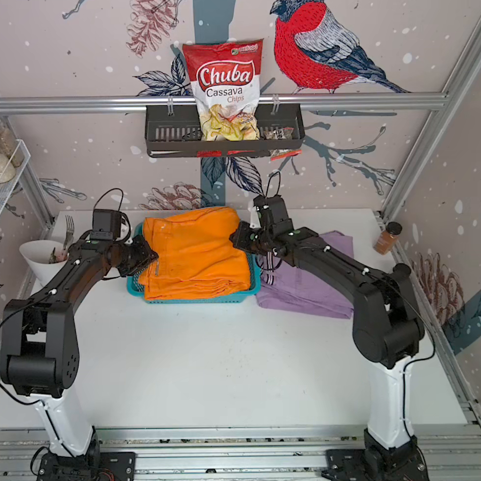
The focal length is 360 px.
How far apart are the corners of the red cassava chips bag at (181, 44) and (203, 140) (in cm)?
21.7
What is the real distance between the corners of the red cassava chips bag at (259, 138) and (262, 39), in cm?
21.8
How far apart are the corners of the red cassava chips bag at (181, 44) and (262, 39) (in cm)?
18.4
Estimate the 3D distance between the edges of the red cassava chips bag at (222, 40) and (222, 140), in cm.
21.7
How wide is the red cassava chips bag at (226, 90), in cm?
15.9
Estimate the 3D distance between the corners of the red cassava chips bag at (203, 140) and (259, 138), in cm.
14.3
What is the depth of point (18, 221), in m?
1.129
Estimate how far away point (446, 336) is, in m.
0.995
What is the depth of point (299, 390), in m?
0.858
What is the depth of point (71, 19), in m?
0.823
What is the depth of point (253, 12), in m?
0.824
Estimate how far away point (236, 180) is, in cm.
120.2
